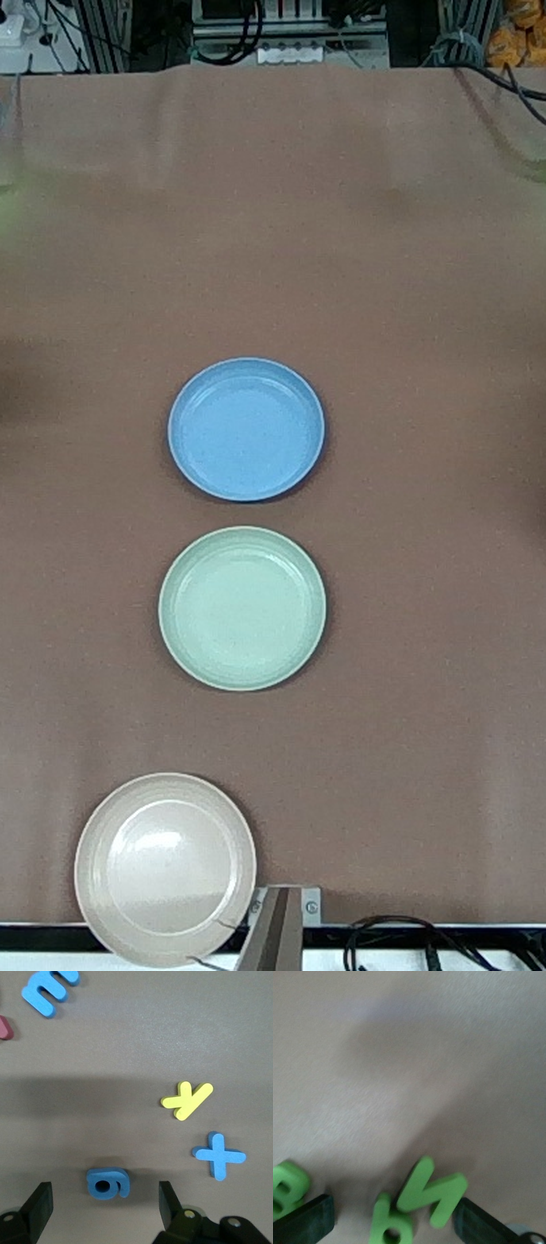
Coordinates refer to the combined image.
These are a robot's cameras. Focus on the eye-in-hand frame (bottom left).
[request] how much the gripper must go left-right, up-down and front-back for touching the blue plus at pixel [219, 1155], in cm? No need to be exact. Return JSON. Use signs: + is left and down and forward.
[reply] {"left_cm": -8, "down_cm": -2, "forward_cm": 0}
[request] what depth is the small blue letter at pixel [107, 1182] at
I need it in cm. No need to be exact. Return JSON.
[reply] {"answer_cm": 18}
